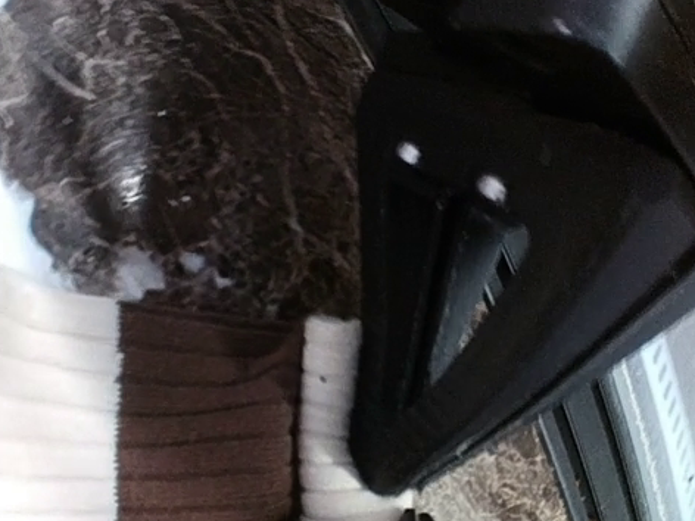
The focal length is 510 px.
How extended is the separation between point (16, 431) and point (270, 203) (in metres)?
0.073

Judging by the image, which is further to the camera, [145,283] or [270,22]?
[270,22]

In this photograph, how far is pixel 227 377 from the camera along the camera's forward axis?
0.094 m

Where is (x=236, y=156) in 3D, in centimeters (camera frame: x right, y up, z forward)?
(-2.5, 2.4, 11.3)

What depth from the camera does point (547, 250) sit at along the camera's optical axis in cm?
6.0

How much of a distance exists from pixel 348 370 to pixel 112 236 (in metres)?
0.054

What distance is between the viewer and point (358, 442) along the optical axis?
96 mm

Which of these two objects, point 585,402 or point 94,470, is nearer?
point 94,470

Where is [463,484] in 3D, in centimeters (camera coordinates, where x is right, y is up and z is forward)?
(3.2, -6.2, 12.8)

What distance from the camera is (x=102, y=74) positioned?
0.097m

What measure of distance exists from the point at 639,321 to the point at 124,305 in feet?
0.296

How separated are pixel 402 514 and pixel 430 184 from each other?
6.4 centimetres

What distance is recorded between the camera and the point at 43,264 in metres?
0.082

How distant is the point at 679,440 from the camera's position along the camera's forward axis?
21.8cm

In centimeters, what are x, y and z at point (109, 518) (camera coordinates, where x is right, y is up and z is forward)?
(-4.1, -4.5, 7.3)

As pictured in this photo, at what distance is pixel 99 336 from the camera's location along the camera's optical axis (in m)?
0.083

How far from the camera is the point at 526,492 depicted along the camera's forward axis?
0.142m

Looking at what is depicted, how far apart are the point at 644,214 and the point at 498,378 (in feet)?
0.103

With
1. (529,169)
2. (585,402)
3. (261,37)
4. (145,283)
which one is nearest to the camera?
(529,169)

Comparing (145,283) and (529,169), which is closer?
(529,169)

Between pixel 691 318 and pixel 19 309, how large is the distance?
1.093 ft

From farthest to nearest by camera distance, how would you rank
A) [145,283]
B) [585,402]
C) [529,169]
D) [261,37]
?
[585,402] → [261,37] → [145,283] → [529,169]

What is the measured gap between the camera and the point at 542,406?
83 mm
